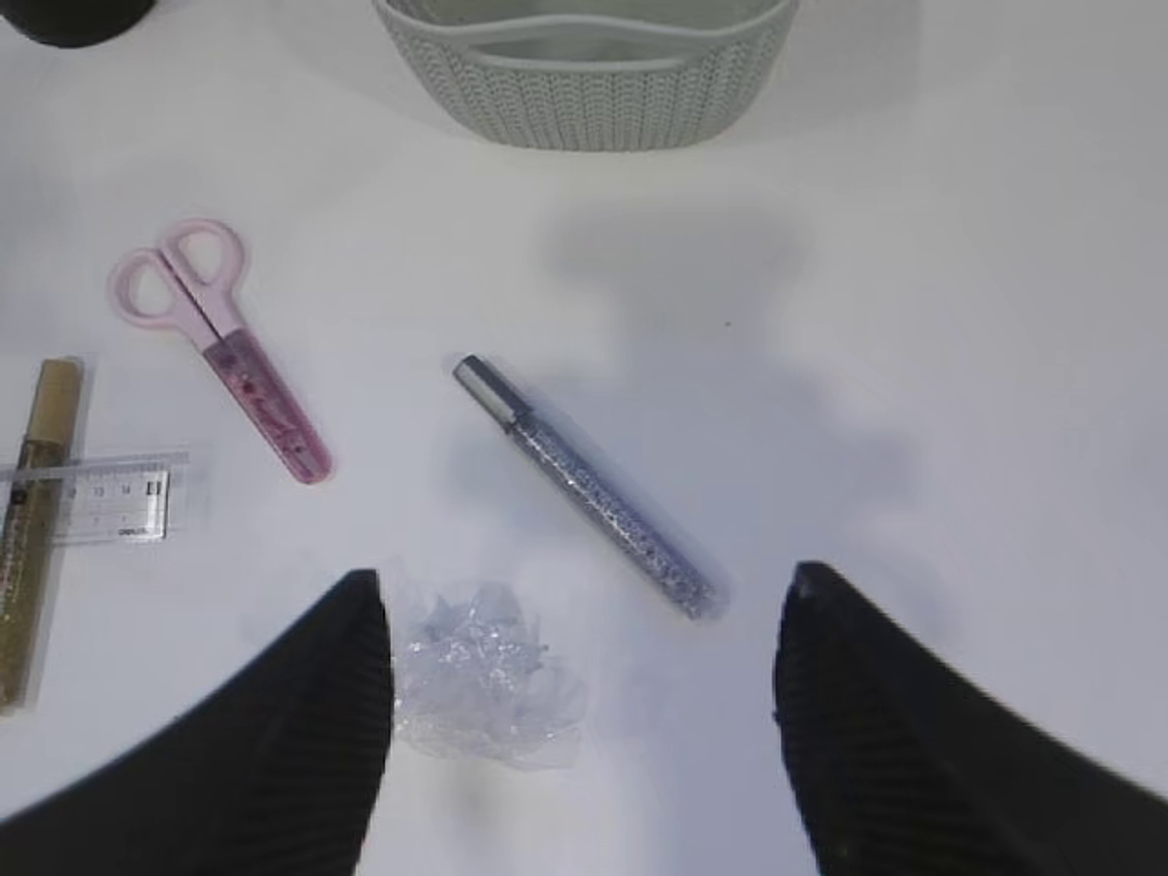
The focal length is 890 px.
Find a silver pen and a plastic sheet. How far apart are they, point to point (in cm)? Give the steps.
Silver pen: at (584, 482), depth ≈ 32.3 cm
Plastic sheet: at (486, 674), depth ≈ 32.0 cm
Offset in the image plane ≈ 7.6 cm
Depth offset = 32.3 - 32.0 = 0.3 cm
Straight-line distance = √(offset in the image plane² + depth offset²) = √(7.6² + 0.3²) = 7.6 cm
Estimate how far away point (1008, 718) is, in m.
0.082
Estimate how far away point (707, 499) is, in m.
0.332
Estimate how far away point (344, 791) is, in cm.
9.8
